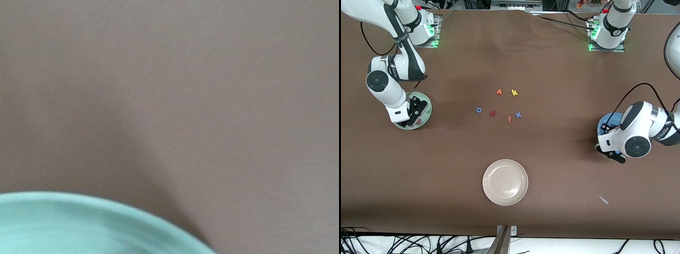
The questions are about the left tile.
Question: Where along the depth axis is the surface at [135, 101], counting from the camera? Reply in plain English.
Answer: Its depth is about 178mm.

Question: Where along the depth axis is the surface at [233, 97], counting from the camera? Reply in plain English.
Answer: Its depth is about 182mm.

Question: Where along the depth axis is the surface at [216, 118], counting from the camera? Reply in plain English.
Answer: Its depth is about 182mm.

Question: Where along the depth axis is the surface at [291, 61], counting from the camera? Reply in plain English.
Answer: Its depth is about 182mm.

Question: Where along the depth axis is the surface at [44, 236], counting from the camera? Reply in plain English.
Answer: Its depth is about 168mm.

Question: Where along the depth axis is the surface at [132, 169], counting from the camera? Reply in plain English.
Answer: Its depth is about 180mm.

Question: Need depth of the surface at [261, 61] from the camera. Reply in plain English.
Answer: Depth: 181mm.

Question: Any idea how far the surface at [261, 61] is from the surface at [216, 118]? Reply in plain English.
Answer: roughly 28mm

